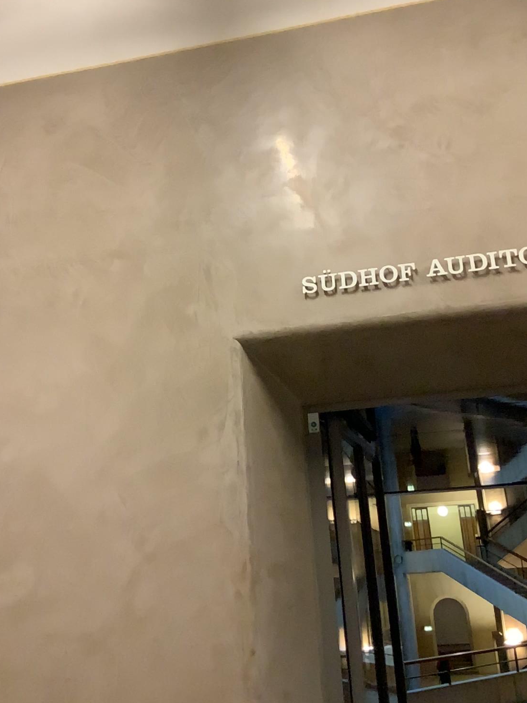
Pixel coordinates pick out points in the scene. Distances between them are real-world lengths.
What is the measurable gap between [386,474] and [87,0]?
328cm

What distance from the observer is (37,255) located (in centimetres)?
349

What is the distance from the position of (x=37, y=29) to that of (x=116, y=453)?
7.45 ft

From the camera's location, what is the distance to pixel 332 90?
3.38 metres

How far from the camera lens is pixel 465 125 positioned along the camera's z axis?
3193 millimetres

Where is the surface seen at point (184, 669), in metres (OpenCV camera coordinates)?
(-0.29, 1.15, 2.85)

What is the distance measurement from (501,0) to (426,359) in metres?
1.63

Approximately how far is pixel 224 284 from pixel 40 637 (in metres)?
1.56

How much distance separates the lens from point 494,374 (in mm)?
3327

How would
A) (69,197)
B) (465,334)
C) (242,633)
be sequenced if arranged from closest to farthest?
(242,633), (465,334), (69,197)

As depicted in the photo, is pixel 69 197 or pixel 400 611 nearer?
pixel 69 197

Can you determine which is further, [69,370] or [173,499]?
[69,370]

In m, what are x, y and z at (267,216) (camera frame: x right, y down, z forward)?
(0.02, -0.59, 3.29)

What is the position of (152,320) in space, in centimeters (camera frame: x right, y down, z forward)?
(-48, -13, 327)

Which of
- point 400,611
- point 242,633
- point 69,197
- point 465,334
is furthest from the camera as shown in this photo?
point 400,611

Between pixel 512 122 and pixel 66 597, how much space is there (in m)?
2.63

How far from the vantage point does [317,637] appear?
333 centimetres

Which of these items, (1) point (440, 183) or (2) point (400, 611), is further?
(2) point (400, 611)

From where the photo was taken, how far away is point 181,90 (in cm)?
357

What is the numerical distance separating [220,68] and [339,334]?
4.74 ft

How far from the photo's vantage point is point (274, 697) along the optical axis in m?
2.92

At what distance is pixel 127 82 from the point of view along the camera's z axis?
12.0 feet

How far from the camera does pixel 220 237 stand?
331 centimetres
